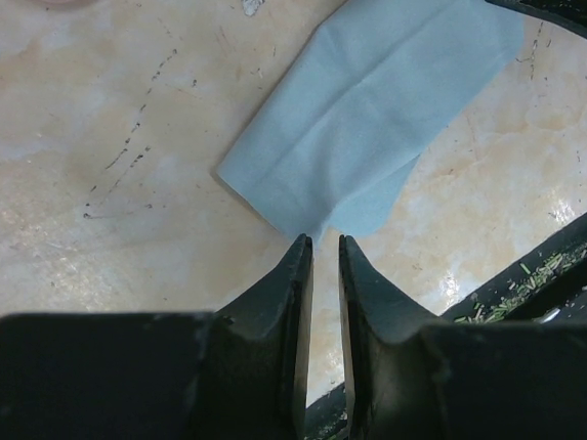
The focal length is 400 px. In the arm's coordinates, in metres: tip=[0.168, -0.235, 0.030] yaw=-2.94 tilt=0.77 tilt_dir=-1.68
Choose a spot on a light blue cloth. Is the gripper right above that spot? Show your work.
Light blue cloth: pixel (390, 69)
Where the gripper would land: (315, 236)
Error right in the image: about 0.031 m
Error up in the image: about 0.067 m
Image right, in the arm's axes = (cos(yaw), sin(yaw)) = (cos(-2.94), sin(-2.94)) = (-0.980, -0.200)
Image up, in the arm's axes = (-sin(yaw), cos(yaw)) = (0.200, -0.980)
Move = error right * image right + error up * image up = 0.031 * (-0.980, -0.200) + 0.067 * (0.200, -0.980) = (-0.017, -0.072) m
Target = tip + move = (0.168, -0.235) + (-0.017, -0.072) = (0.151, -0.307) m
Length of the move = sqrt((-0.017)^2 + (-0.072)^2) = 0.074 m
Lined up (within 0.02 m)? 0.074 >= 0.02, so no
